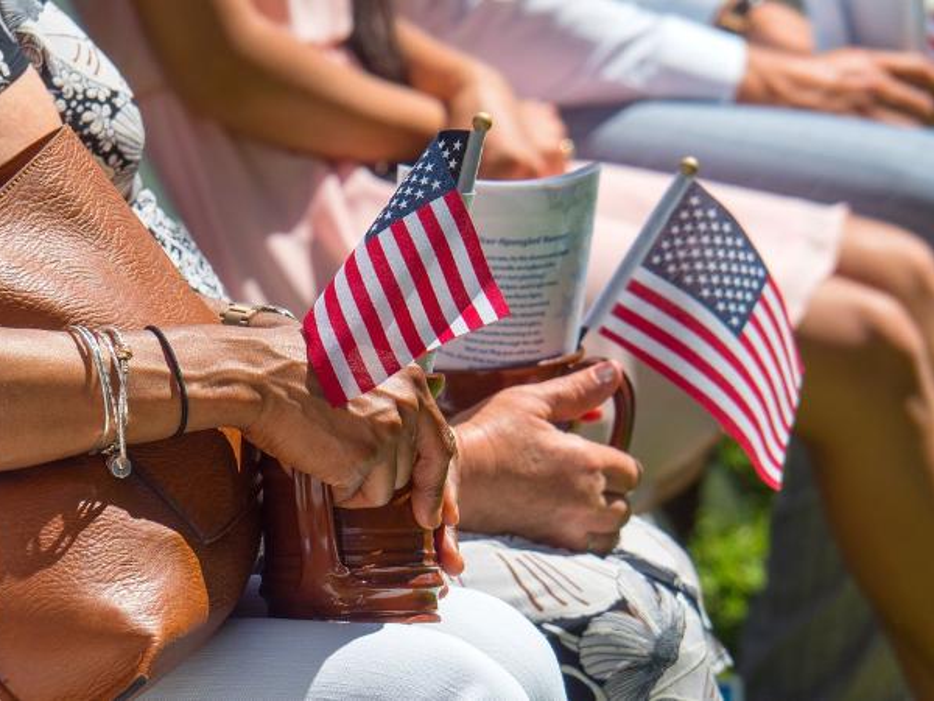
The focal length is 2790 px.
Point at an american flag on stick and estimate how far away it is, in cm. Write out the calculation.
Pixel: (707, 321)
Edges: (654, 212), (779, 486)
Size in pixels = √((779 − 654)² + (486 − 212)²) = 301 px
Actual size ≈ 18.8 cm
Depth = focal length × actual size ÷ size in pixels = 2790 × 18.8 ÷ 301 = 174.3 cm
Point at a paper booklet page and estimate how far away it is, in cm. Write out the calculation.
Pixel: (531, 268)
Edges: (502, 366), (558, 176)
Size in pixels = √((558 − 502)² + (366 − 176)²) = 198 px
Actual size ≈ 11.6 cm
Depth = focal length × actual size ÷ size in pixels = 2790 × 11.6 ÷ 198 = 163.5 cm
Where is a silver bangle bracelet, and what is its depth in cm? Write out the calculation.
Pixel: (122, 401)
Edges: (114, 327), (122, 479)
Size in pixels = √((122 − 114)² + (479 − 327)²) = 152 px
Actual size ≈ 7.2 cm
Depth = focal length × actual size ÷ size in pixels = 2790 × 7.2 ÷ 152 = 132.2 cm
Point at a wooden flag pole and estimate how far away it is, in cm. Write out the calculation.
Pixel: (466, 197)
Edges: (435, 393), (481, 112)
Size in pixels = √((481 − 435)² + (393 − 112)²) = 285 px
Actual size ≈ 14.9 cm
Depth = focal length × actual size ÷ size in pixels = 2790 × 14.9 ÷ 285 = 145.9 cm
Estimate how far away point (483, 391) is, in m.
1.668
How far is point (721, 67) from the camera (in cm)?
230.3
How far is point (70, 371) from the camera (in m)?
1.319
